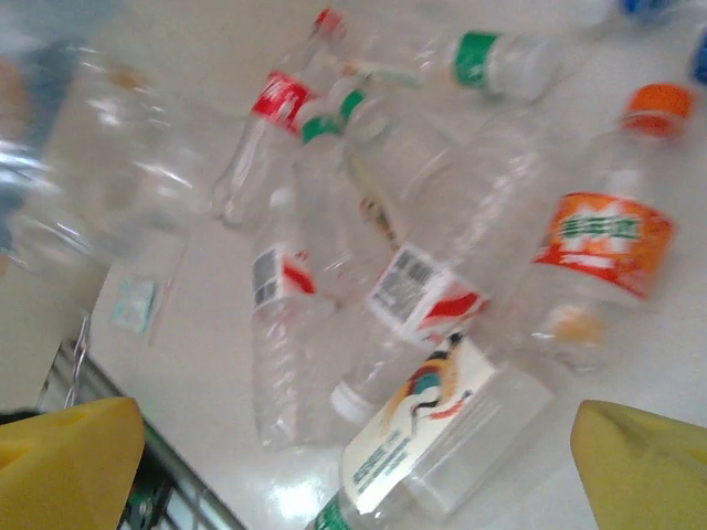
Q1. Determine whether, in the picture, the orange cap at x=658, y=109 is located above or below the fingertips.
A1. Above

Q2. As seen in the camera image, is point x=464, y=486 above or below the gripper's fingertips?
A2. Below

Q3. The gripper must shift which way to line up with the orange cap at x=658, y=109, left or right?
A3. Right

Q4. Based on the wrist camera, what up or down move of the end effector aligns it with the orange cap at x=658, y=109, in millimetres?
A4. Up 43 millimetres

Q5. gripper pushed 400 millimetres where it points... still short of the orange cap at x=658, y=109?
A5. No

